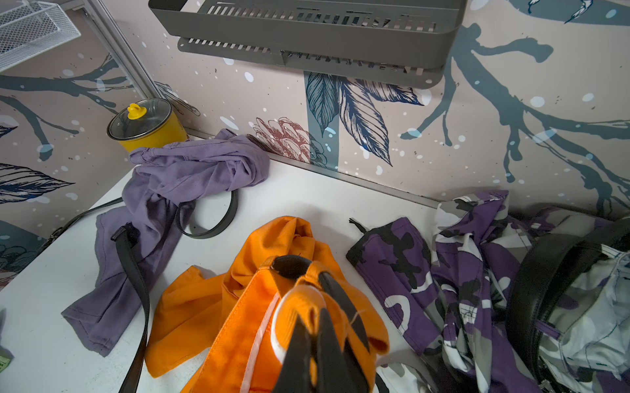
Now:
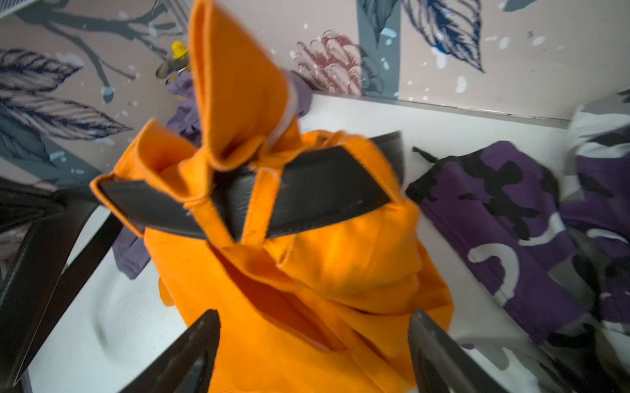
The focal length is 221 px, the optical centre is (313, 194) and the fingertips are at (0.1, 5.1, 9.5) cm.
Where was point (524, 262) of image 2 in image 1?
[412, 305]
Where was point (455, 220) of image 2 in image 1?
[376, 277]
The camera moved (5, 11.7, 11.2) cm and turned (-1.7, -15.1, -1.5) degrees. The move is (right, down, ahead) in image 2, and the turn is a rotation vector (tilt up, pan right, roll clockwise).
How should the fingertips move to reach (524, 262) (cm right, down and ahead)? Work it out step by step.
In image 1: (412, 305)
Lens distortion: small, but non-square pixels can throw off triangulation
Depth ~ 23.6 cm
Right of the camera ~ 22.7 cm
Down from the camera ~ 6.8 cm
From the fingertips = (right, down, depth) - fingertips = (22.7, 6.8, 23.6) - (0.1, 5.1, 9.5) = (22.6, 1.7, 14.1) cm
Between the fingers? no
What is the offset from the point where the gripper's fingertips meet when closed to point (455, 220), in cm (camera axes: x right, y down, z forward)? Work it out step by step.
In image 1: (376, 277)
Lens distortion: small, but non-square pixels can throw off triangulation
Depth ~ 28.7 cm
Right of the camera ~ 18.5 cm
Down from the camera ~ 3.2 cm
From the fingertips = (right, down, depth) - fingertips = (18.5, 3.2, 28.7) - (0.1, 5.1, 9.5) = (18.4, -1.9, 19.2) cm
Between the fingers? no
